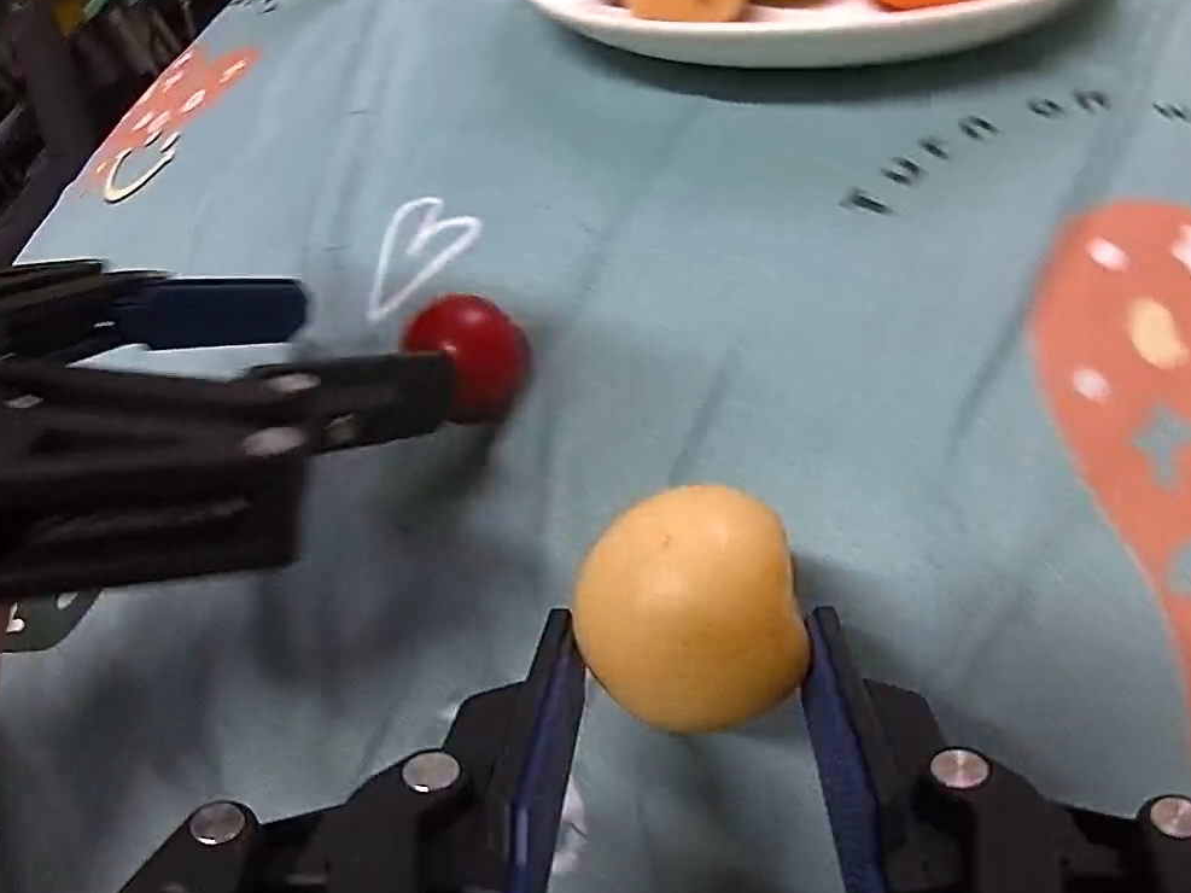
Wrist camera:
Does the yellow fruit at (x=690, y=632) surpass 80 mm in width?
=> no
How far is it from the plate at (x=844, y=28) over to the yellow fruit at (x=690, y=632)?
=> 172 mm
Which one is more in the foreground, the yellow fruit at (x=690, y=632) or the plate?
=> the yellow fruit
